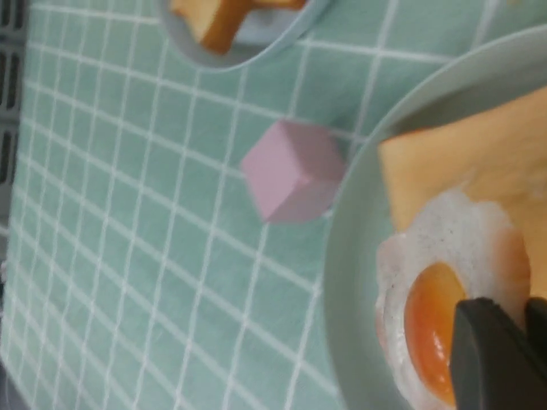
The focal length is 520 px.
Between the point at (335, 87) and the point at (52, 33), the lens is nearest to the point at (335, 87).
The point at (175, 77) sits 41.1 centimeters from the camera.
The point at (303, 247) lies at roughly 30.4 centimeters from the camera.
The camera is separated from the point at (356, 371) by 24.2 centimeters.
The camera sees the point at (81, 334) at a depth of 51.5 centimeters.
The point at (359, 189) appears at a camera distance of 23.9 centimeters.
